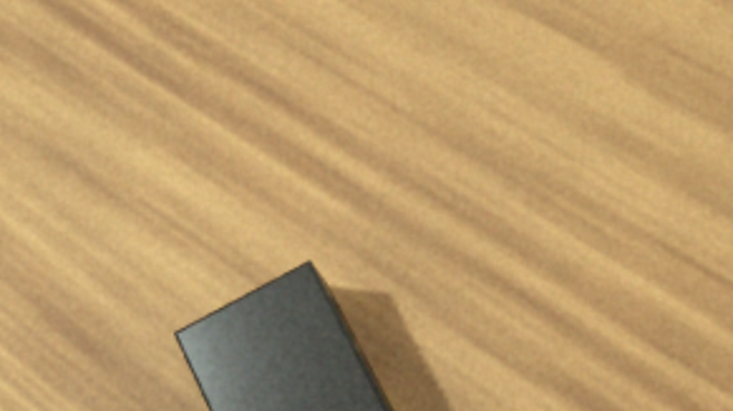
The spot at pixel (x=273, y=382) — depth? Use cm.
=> 14.9 centimetres
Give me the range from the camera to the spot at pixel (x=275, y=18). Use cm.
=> 19.2 centimetres
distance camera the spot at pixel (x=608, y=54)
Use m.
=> 0.183 metres
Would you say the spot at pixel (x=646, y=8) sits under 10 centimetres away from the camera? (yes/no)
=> no
